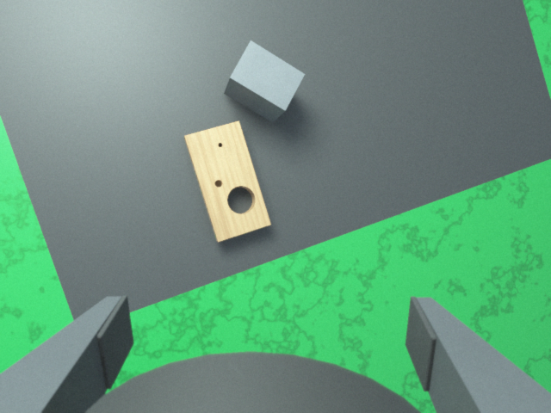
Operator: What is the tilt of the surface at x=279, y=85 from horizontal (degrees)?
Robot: 0
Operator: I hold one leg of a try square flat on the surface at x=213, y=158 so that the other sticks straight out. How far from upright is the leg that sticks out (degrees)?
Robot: 0
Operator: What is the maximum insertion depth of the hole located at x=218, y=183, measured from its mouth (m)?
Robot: 0.011
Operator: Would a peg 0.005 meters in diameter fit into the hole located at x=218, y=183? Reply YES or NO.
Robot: YES
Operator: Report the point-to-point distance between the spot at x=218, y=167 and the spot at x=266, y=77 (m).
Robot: 0.108
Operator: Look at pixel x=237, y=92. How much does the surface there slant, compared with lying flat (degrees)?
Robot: 90
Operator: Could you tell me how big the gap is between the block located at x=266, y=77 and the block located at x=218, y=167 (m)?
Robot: 0.023
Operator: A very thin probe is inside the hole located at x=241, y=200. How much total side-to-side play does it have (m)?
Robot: 0.031
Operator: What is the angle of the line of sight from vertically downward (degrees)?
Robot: 12
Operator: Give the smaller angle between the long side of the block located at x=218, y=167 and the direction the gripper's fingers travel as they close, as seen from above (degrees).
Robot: 73
